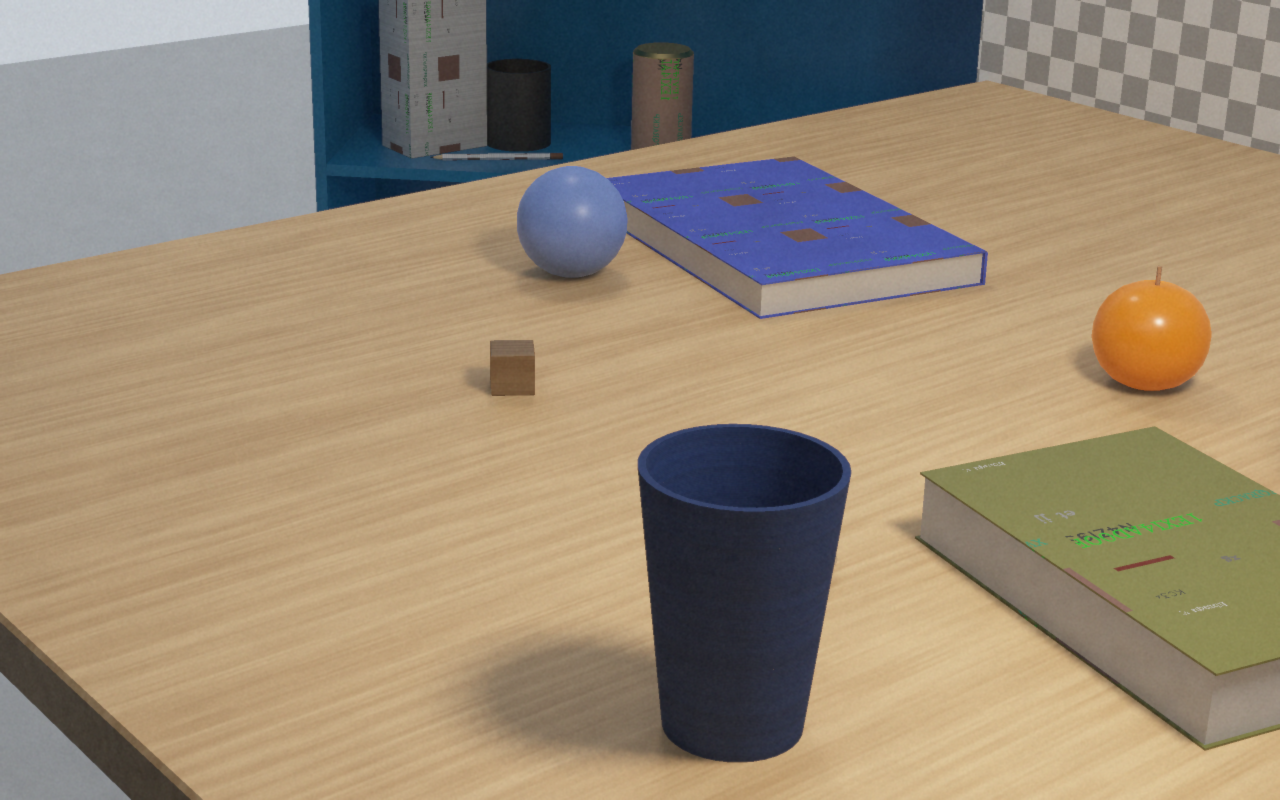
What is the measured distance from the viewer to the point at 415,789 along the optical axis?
2.305 ft

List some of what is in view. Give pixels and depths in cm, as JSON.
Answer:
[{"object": "book", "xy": [792, 237], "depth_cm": 123.0}, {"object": "ball", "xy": [571, 221], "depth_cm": 117.6}]

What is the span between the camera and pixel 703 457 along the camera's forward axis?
2.427 ft

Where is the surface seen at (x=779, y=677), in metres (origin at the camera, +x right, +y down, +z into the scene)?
(0.049, 0.098, 0.709)

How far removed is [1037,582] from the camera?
0.82m

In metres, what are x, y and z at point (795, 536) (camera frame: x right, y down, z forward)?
(0.053, 0.046, 0.682)

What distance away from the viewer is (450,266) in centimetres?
123.1

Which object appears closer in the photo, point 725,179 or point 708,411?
point 708,411

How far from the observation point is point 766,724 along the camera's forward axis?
71.7 cm

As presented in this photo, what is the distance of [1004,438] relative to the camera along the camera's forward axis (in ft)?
3.29

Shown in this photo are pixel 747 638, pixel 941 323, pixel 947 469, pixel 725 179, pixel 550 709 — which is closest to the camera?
pixel 747 638

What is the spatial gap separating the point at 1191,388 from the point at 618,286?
1.114 feet

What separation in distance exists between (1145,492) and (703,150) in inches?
26.98

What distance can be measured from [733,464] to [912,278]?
18.95 inches

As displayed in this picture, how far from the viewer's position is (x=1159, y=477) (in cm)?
88.4

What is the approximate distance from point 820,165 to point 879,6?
34.30 inches

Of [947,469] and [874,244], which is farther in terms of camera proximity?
[874,244]

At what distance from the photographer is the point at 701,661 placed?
70.6 cm
